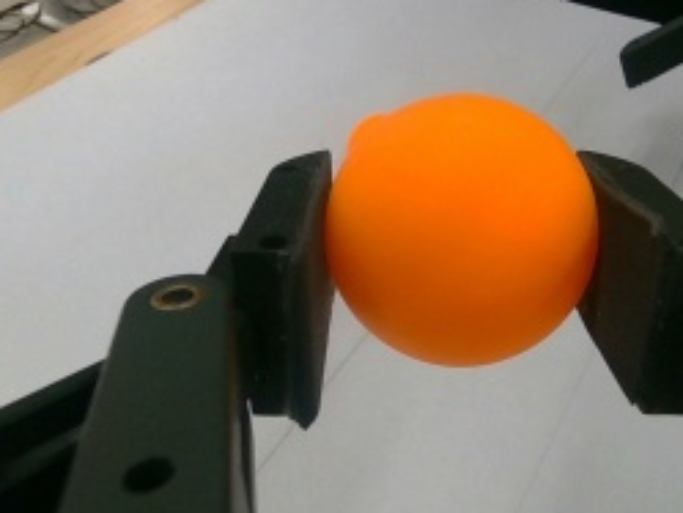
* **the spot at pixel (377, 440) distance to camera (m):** 0.239
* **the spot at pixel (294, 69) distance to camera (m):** 0.433
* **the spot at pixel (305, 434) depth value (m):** 0.243
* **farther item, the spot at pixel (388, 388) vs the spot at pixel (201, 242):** spot at pixel (201, 242)
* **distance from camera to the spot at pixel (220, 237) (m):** 0.323
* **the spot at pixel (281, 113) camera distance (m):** 0.397
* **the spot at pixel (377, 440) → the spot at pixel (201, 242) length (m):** 0.144
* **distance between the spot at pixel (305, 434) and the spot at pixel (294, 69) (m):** 0.280
